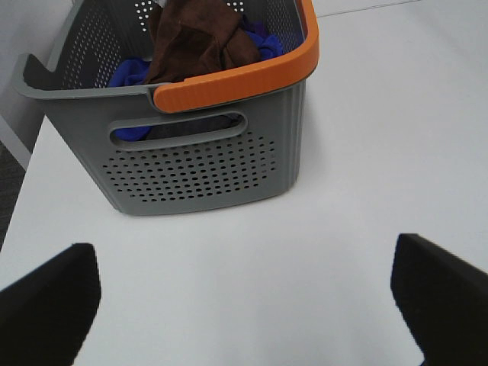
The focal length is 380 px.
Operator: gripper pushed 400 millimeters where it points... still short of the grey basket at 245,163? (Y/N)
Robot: N.
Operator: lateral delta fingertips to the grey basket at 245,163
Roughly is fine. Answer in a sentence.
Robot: For the fingers to line up with the grey basket at 245,163, the hand should shift 6 millimeters right.
